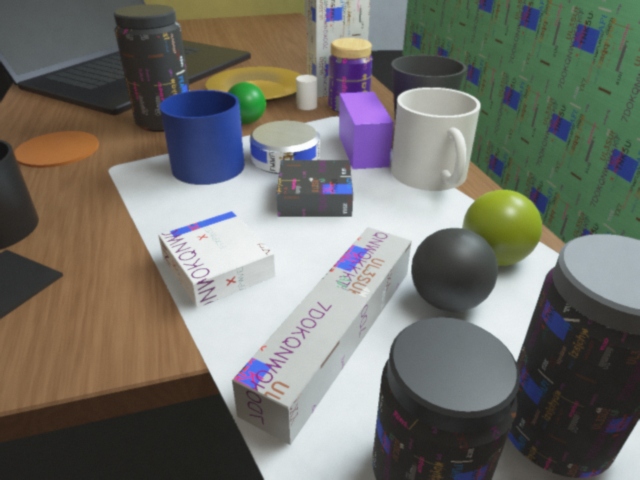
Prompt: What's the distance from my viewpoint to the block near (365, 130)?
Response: Looks like 582 millimetres.

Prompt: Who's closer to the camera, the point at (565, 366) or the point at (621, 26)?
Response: The nearer one is the point at (565, 366).

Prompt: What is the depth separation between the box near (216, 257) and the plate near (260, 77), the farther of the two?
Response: My estimate is 439 millimetres.

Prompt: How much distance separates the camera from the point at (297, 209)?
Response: The point at (297, 209) sits about 519 millimetres away.

